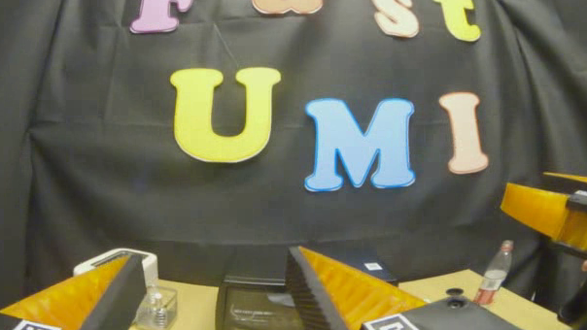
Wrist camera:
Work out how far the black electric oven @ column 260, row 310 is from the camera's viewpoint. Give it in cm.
57.4
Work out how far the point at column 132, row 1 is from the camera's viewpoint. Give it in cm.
96.1
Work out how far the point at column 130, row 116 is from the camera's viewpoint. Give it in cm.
89.6
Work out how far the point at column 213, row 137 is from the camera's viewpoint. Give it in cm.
92.5
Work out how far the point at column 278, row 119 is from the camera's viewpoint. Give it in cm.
96.2
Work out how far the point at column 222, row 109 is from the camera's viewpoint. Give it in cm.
94.8
